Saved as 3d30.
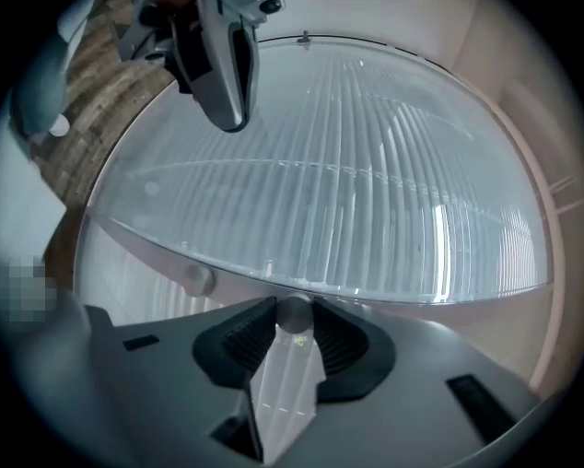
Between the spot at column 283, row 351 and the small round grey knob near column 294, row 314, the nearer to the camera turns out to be the small round grey knob near column 294, row 314.
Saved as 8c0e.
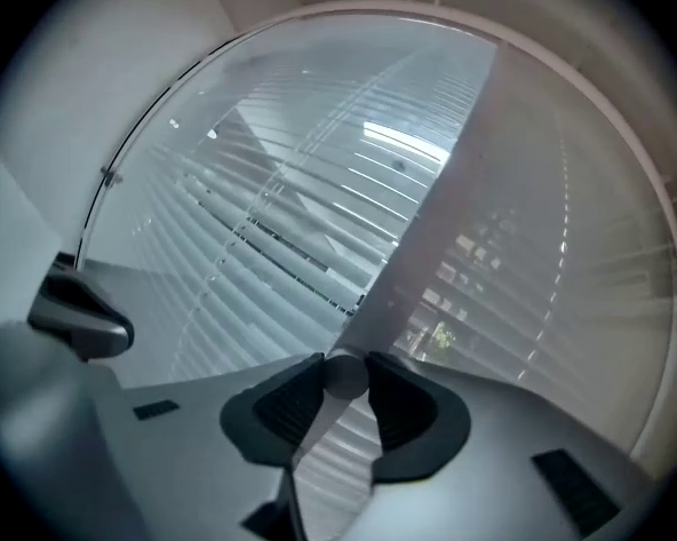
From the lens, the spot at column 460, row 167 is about 11.6 cm away.
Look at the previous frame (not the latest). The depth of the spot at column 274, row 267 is 15.0 cm.
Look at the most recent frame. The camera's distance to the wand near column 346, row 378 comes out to 10.2 cm.
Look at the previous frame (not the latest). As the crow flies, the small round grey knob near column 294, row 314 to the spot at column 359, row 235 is 10.9 cm.
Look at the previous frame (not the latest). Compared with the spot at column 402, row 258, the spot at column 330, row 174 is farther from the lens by 3.5 cm.
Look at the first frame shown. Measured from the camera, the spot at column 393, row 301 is 10.8 cm away.
